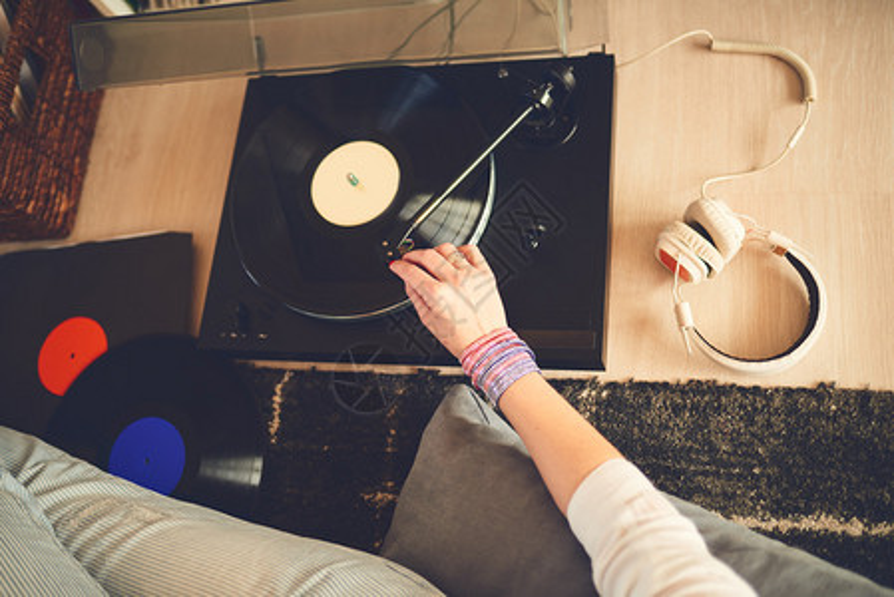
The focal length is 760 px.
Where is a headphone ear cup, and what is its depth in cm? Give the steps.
Location: (687, 253)
Edges: (660, 235), (715, 273)
Span in pixels = √((715 − 660)² + (273 − 235)²) = 67 px
True span ≈ 7.1 cm
Depth = focal length × true span / span in pixels = 760 × 7.1 / 67 = 80.5 cm
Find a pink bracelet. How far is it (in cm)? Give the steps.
Location: (498, 363)
Edges: (472, 379), (526, 345)
Span in pixels = √((526 − 472)² + (379 − 345)²) = 64 px
True span ≈ 6.0 cm
Depth = focal length × true span / span in pixels = 760 × 6.0 / 64 = 71.2 cm
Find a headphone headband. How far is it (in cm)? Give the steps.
Location: (791, 351)
Edges: (711, 359), (825, 295)
Span in pixels = √((825 − 711)² + (359 − 295)²) = 131 px
True span ≈ 13.8 cm
Depth = focal length × true span / span in pixels = 760 × 13.8 / 131 = 80.1 cm
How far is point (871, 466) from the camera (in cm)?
78.7
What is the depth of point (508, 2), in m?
0.777
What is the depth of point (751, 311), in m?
0.840
